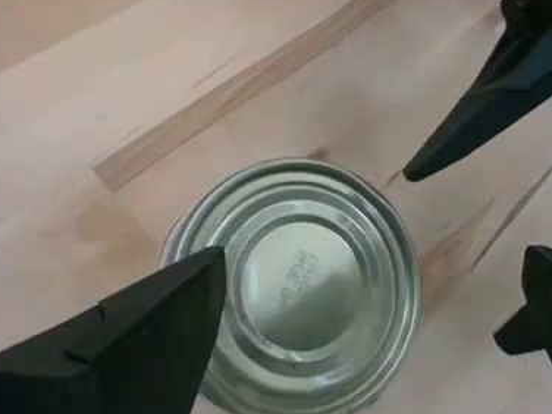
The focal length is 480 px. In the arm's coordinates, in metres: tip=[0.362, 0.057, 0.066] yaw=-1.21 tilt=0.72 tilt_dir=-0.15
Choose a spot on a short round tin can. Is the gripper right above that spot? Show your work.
Short round tin can: at (291, 289)
Where the gripper would land: (317, 274)
Gap right in the picture: about -0.008 m
Gap up in the picture: about -0.004 m
Picture right, in the arm's axes = (cos(yaw), sin(yaw)) = (cos(-1.21), sin(-1.21)) = (0.353, -0.936)
Picture up, in the arm's axes = (-sin(yaw), cos(yaw)) = (0.936, 0.353)
Move = gap right * picture right + gap up * picture up = -0.008 * (0.353, -0.936) + (-0.004) * (0.936, 0.353) = (-0.007, 0.006) m
New position = tip + move = (0.362, 0.057) + (-0.007, 0.006) = (0.355, 0.063) m
Distance to move = sqrt((-0.007)^2 + 0.006^2) = 0.009 m
Lined up (within 0.02 m)? 0.009 < 0.02, so yes
